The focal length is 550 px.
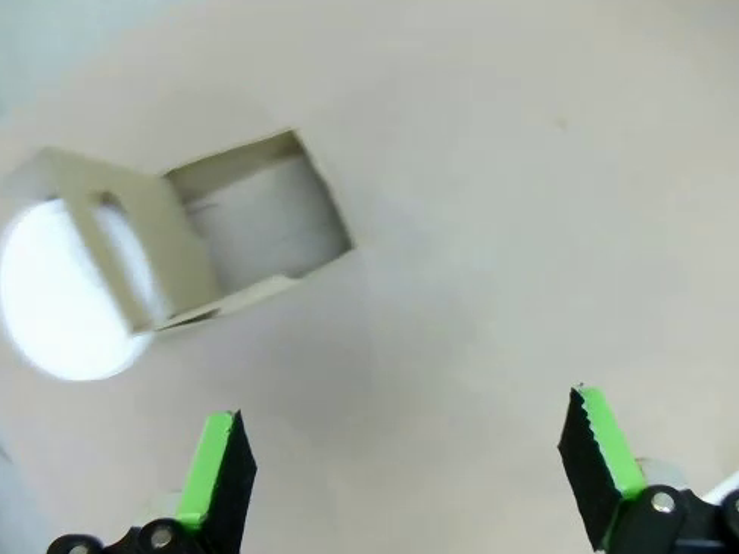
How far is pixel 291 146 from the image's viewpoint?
411mm

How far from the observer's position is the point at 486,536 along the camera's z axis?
1.369 ft

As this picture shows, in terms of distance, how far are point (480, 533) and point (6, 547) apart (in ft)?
5.707

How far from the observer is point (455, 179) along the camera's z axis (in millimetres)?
411

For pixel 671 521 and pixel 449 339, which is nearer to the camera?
pixel 671 521

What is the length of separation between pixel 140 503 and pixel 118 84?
35.8cm

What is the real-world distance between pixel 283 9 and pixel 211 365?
292mm

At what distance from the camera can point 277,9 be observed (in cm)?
40.9

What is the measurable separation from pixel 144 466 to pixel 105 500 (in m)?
0.057

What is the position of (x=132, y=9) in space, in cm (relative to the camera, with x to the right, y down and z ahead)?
(-67.9, -76.3, 134.2)

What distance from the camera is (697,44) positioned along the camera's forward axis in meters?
0.405

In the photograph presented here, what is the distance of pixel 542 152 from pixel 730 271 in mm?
203

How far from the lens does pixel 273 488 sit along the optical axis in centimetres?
41.8

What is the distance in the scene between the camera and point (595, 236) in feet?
1.346

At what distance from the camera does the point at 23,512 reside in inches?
53.93

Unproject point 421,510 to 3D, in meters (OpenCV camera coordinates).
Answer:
(0.042, 0.190, 0.417)

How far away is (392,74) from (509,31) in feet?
0.343

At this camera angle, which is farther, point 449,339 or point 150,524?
point 449,339

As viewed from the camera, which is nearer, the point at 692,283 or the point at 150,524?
the point at 150,524

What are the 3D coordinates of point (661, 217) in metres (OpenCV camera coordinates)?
(0.241, -0.050, 0.409)

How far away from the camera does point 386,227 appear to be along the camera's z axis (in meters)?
0.412
